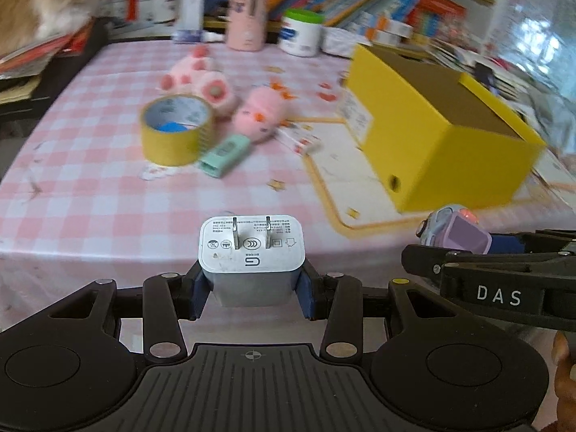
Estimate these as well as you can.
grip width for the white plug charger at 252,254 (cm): 4
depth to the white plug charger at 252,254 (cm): 11
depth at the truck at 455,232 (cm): 15
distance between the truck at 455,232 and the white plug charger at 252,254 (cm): 12
